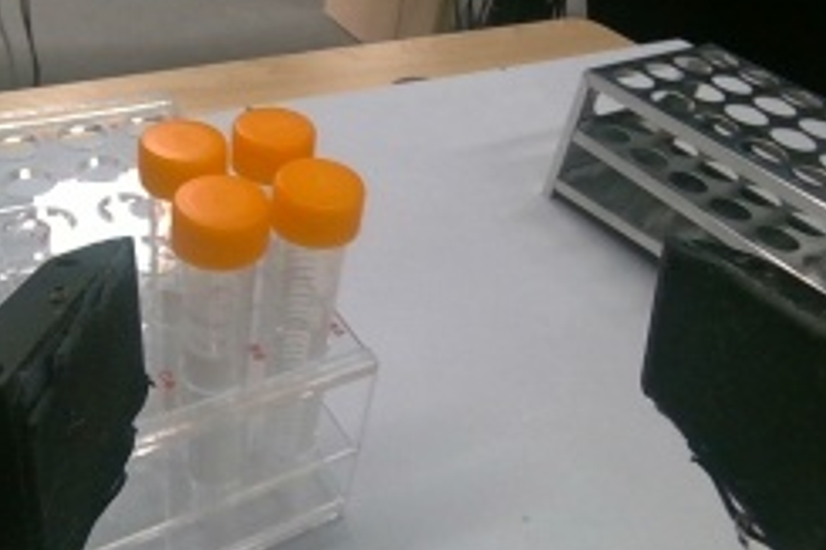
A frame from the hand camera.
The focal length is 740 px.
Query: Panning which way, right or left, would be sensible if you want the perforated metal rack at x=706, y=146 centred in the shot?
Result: right
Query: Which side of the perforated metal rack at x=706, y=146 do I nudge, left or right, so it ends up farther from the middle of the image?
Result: left
